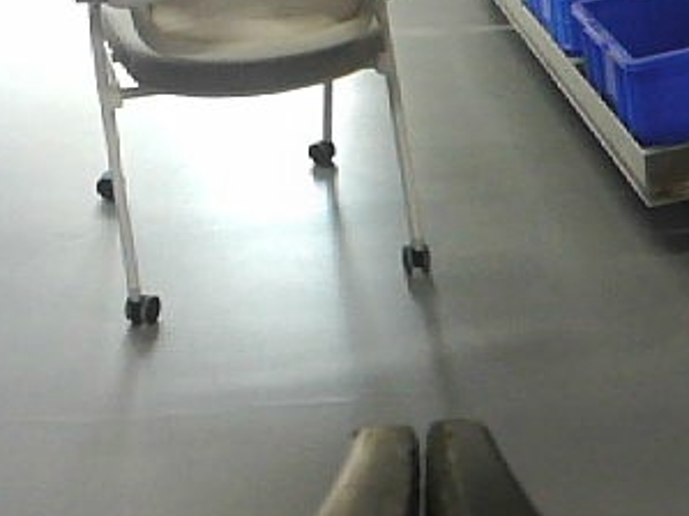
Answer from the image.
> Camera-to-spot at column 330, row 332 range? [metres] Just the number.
1.88
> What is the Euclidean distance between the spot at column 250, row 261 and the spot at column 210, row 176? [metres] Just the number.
0.39
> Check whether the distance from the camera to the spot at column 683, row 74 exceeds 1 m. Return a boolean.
true
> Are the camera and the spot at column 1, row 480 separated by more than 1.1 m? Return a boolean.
true
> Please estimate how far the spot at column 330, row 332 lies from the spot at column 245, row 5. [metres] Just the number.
0.54
